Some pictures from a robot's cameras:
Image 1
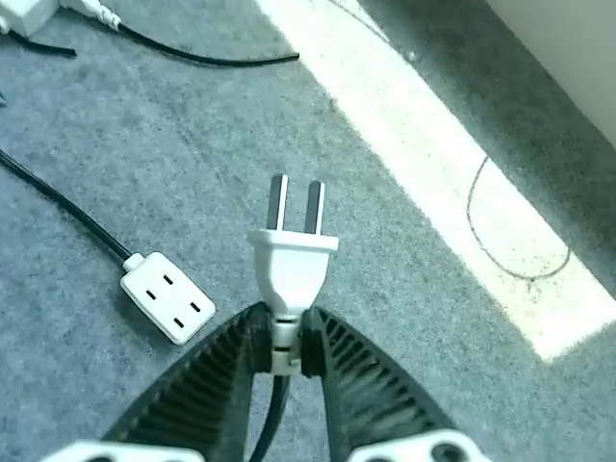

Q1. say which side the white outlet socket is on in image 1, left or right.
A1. left

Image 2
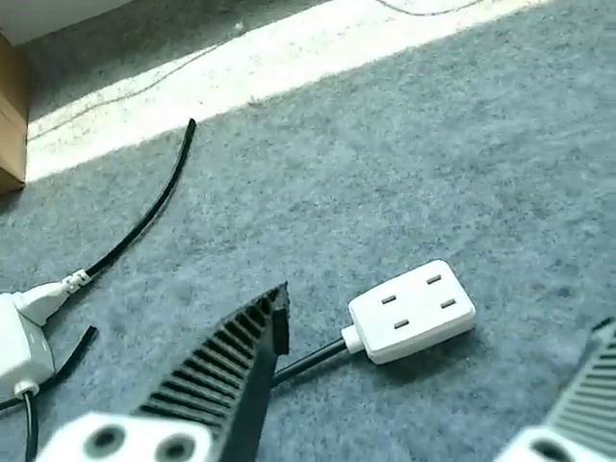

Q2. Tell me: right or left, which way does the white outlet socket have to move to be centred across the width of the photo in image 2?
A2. left

